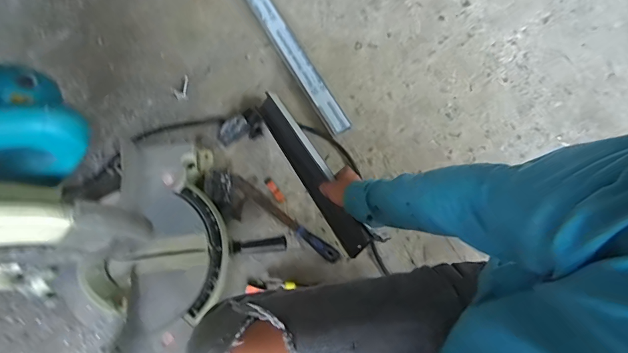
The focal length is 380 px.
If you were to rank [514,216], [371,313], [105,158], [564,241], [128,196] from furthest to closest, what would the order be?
[105,158], [128,196], [371,313], [514,216], [564,241]

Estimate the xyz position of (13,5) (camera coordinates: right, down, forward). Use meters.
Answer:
(-0.757, -0.431, 0.953)

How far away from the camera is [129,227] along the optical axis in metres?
0.452

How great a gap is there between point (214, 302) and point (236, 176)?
277 mm

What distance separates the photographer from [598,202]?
224 mm

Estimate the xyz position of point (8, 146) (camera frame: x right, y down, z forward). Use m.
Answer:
(-0.286, -0.028, 0.354)

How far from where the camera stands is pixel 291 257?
0.809m

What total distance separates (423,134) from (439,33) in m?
0.305

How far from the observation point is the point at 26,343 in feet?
2.425

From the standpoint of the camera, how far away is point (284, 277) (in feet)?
2.625

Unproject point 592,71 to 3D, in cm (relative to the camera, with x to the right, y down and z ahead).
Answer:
(72.0, -27.1, 98.0)

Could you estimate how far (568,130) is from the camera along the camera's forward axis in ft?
3.031

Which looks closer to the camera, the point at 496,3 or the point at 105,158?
the point at 105,158

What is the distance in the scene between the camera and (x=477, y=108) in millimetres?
938

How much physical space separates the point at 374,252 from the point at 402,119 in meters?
0.328

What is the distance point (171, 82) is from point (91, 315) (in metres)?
0.539

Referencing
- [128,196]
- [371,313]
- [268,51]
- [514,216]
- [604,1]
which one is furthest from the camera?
[604,1]

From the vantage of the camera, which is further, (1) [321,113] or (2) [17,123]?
(1) [321,113]

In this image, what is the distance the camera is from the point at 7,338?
2.416 ft

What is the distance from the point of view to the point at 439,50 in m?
0.989

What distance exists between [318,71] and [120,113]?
1.585 ft

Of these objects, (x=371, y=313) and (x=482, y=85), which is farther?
(x=482, y=85)

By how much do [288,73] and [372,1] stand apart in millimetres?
323
